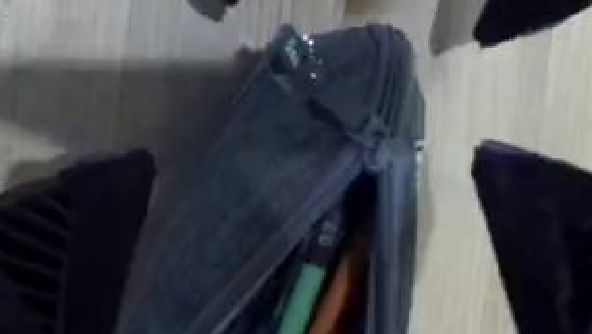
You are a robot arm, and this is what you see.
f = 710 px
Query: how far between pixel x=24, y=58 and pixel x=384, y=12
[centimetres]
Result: 15.4
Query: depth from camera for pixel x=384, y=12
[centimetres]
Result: 31.4
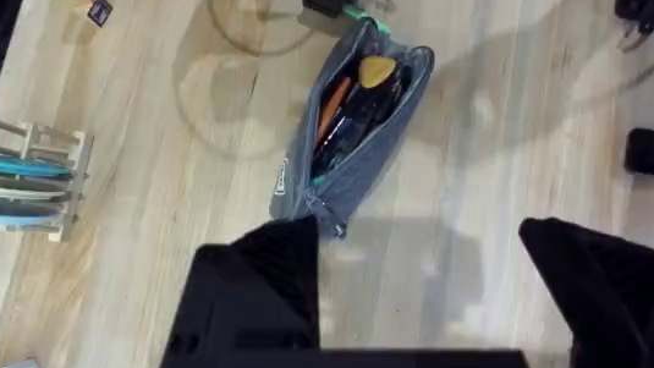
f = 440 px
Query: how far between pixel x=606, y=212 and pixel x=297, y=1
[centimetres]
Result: 41.0
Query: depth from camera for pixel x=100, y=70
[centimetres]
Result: 53.1
